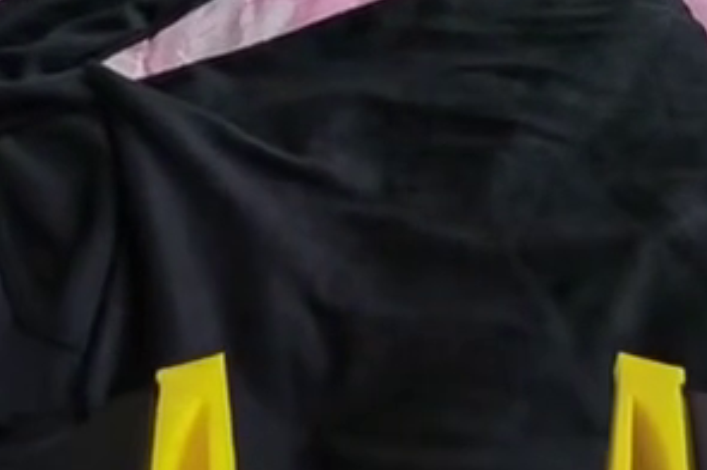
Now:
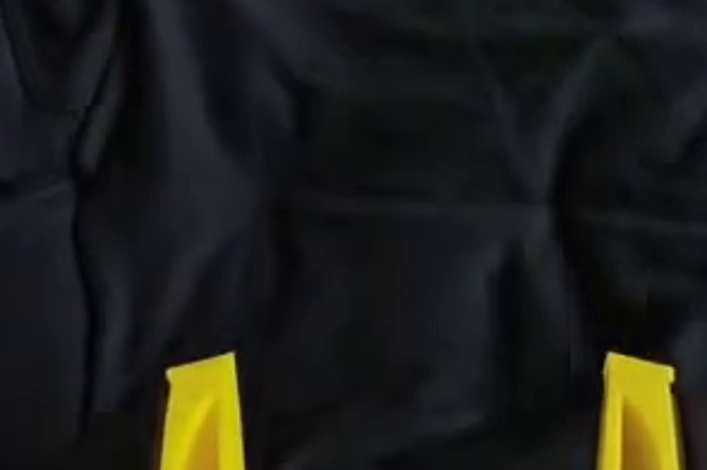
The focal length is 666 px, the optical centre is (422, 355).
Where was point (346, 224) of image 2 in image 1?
out of view
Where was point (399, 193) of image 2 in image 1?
[455, 437]
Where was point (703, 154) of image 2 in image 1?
out of view
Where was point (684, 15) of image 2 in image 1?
out of view
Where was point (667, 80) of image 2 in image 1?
out of view
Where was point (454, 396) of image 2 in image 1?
out of view
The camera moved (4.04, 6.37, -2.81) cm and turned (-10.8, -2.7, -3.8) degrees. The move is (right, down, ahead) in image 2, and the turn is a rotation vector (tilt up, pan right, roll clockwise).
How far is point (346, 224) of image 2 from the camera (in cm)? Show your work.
Match in image 1: out of view, so can't triangulate
Depth ≈ 32.9 cm
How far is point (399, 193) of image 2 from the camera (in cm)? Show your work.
Match in image 1: (455, 437)
Lens distortion: small
Corrected for the turn = (455, 437) rotated by (10.8, 2.7, 3.8) degrees = (485, 314)
Disparity in y = 314 - 193 = 121 px
Pixels from centre = 314 - 355 = -41 px
Depth = (focal length · move down - pixels from centre · move ahead) / disparity = (666 · 6.37 - (-41) · (-2.81)) / 121 = (4242.42 - 115.21) / 121 = 4127.21 / 121 = 34.1 cm
